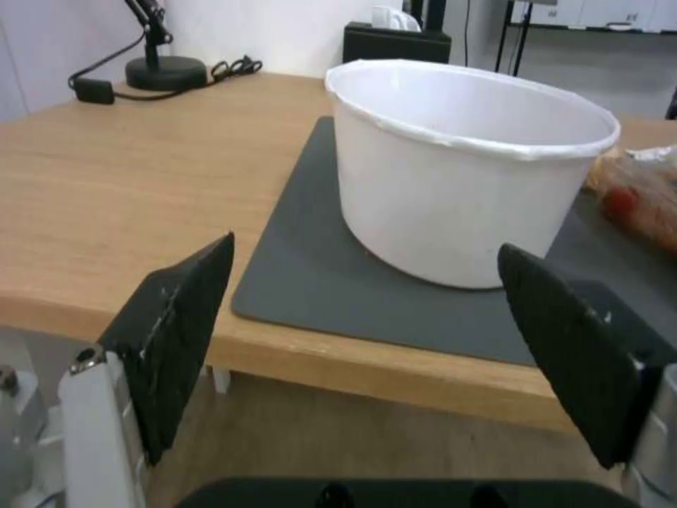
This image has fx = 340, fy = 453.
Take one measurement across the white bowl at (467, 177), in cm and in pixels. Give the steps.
Real span ≈ 17.3 cm
Edges: (338, 153), (573, 198)
Span in the image = √((573 - 338)² + (198 - 153)²) = 239 px
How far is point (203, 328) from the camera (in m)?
0.105
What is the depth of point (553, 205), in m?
0.237
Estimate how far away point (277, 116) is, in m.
0.562
